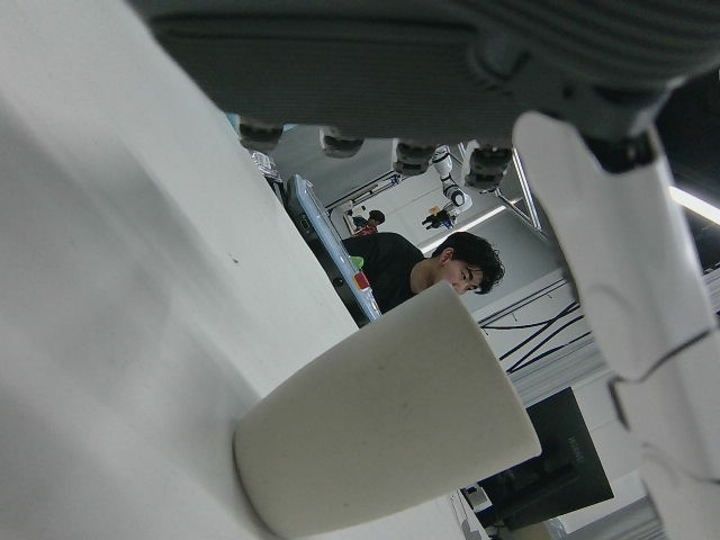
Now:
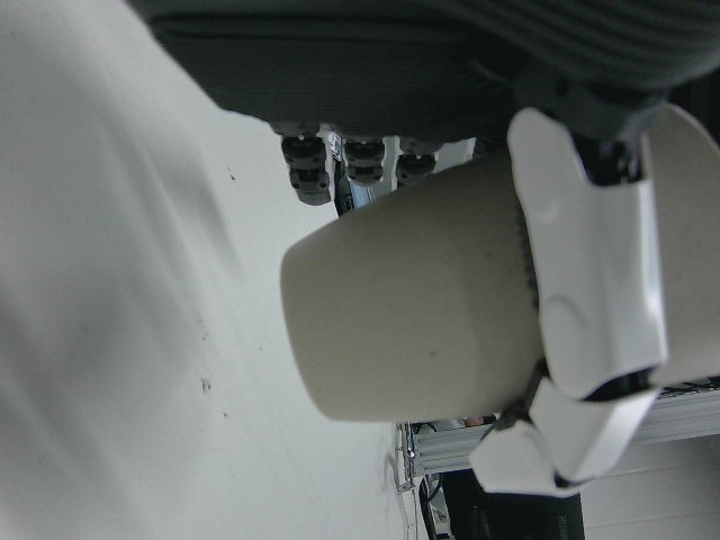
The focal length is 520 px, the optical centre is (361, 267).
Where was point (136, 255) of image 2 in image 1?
[215, 383]
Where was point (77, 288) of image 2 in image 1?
[197, 441]
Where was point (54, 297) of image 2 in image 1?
[190, 460]
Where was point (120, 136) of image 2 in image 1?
[163, 280]
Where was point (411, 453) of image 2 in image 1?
hidden
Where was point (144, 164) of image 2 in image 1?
[185, 294]
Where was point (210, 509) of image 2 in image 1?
out of view
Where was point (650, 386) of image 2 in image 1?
on the gripper
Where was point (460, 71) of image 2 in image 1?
on the gripper
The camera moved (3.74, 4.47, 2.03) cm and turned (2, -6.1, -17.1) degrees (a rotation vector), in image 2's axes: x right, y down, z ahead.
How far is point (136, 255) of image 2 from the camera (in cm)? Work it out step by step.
Same point in image 1: (215, 383)
Lens distortion: small
With the camera's turn undone = (215, 383) rotated by (-2, 6.1, 17.1) degrees = (242, 359)
Shift in x = 242 - 136 = 106 px
Pixels from centre = 242 - 361 = -119 px
Depth = (focal length × move right - pixels from centre × move ahead) / shift = (520 × 3.74 - (-119) × 2.03) / 106 = (1944.8 - (-241.57)) / 106 = 2186.37 / 106 = 20.6 cm
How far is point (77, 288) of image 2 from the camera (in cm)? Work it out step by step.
Same point in image 1: (197, 441)
Lens distortion: small
With the camera's turn undone = (197, 441) rotated by (-2, 6.1, 17.1) degrees = (209, 408)
Shift in x = 209 - 77 = 132 px
Pixels from centre = 209 - 361 = -152 px
Depth = (focal length × move right - pixels from centre × move ahead) / shift = (520 × 3.74 - (-152) × 2.03) / 132 = (1944.8 - (-308.56)) / 132 = 2253.36 / 132 = 17.1 cm
